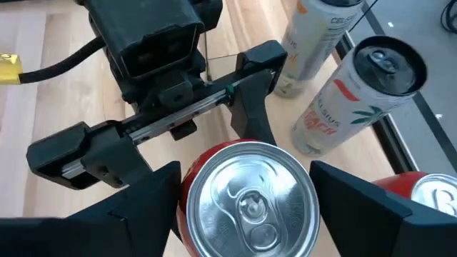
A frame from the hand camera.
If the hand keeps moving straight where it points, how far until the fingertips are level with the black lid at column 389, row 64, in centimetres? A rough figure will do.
9 cm
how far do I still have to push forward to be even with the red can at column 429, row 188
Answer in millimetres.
52 mm
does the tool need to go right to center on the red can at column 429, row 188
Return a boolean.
True
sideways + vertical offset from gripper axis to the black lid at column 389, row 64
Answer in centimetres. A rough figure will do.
Right by 11 cm, up by 4 cm
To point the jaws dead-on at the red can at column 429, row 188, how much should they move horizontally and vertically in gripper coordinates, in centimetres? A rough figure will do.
Right by 14 cm, down by 5 cm
